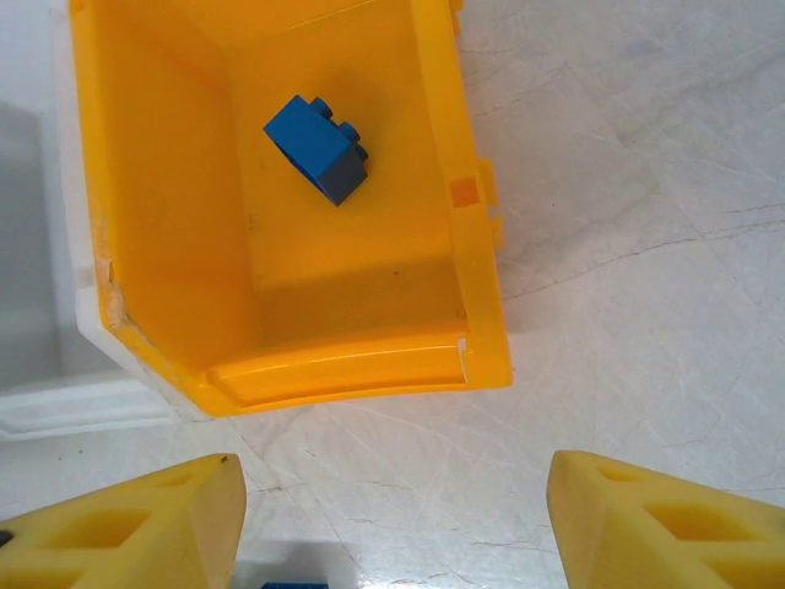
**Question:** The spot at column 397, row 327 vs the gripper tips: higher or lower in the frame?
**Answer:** Higher

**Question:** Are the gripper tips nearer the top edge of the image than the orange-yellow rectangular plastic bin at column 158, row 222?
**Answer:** No

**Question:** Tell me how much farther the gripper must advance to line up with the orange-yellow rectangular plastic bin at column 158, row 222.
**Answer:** Around 8.9 cm

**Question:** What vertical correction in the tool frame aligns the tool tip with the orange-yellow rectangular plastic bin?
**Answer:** Up by 2.3 cm

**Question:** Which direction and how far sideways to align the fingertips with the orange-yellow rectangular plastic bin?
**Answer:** Left by 8.0 cm

